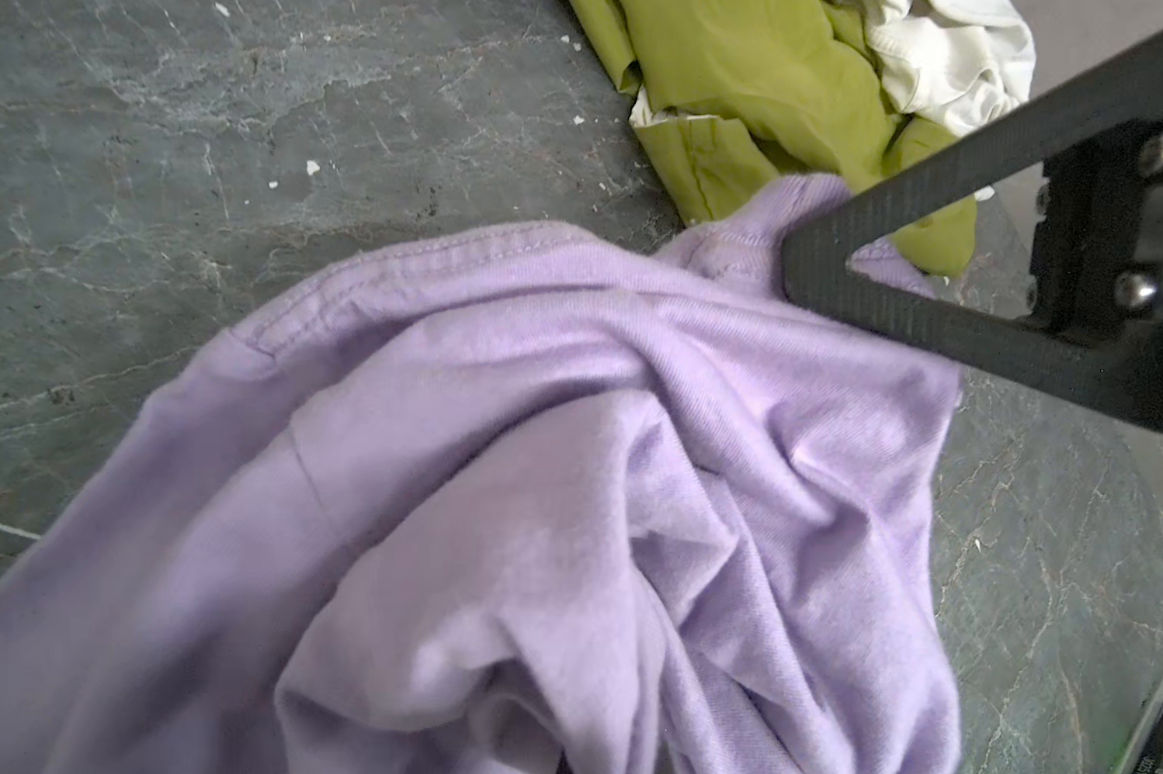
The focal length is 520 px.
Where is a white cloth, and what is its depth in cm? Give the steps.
Pixel: (956, 50)
Edges: (881, 66), (1033, 66)
Size in pixels = 1033 - 881 = 152 px
Physical size ≈ 11.1 cm
Distance from the camera = focal length × physical size / size in pixels = 520 × 11.1 / 152 = 38.0 cm
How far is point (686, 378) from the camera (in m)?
0.11
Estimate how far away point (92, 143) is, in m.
0.17
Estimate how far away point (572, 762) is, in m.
0.07
